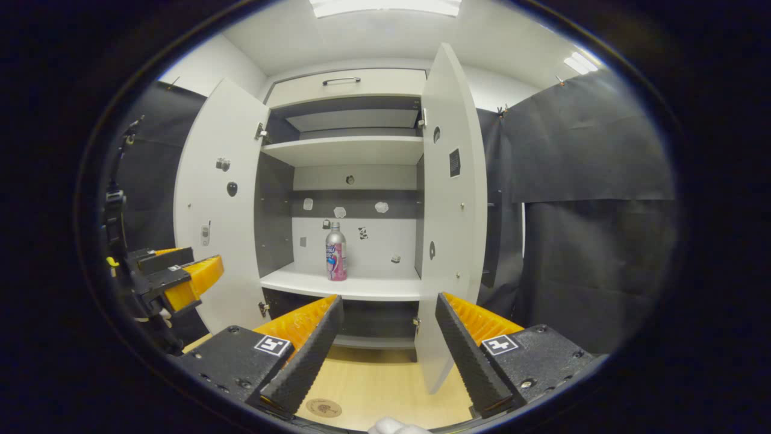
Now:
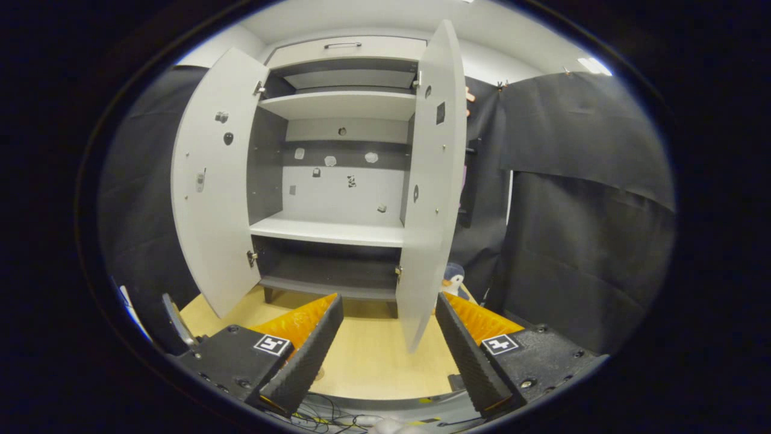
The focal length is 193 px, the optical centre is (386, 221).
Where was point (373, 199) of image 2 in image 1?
[386, 250]
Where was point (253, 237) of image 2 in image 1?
[264, 290]
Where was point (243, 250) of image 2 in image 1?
[255, 301]
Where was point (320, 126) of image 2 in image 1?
[327, 174]
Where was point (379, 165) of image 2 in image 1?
[390, 215]
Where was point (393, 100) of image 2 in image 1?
[399, 144]
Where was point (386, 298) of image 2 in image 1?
[404, 346]
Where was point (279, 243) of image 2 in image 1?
[292, 294]
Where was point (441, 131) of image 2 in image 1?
[459, 183]
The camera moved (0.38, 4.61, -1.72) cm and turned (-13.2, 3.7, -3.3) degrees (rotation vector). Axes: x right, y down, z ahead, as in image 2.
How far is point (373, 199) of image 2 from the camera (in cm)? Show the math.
Match in image 1: (386, 250)
Lens distortion: small
With the camera's turn undone = (386, 250) rotated by (13.2, -3.7, 3.3) degrees = (373, 205)
Shift in y = 205 - 199 = 6 px, too small to triangulate
Depth ≈ 73.9 cm
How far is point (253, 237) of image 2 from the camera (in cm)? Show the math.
Match in image 1: (264, 290)
Lens distortion: too large to triangulate
Depth ≈ 49.8 cm
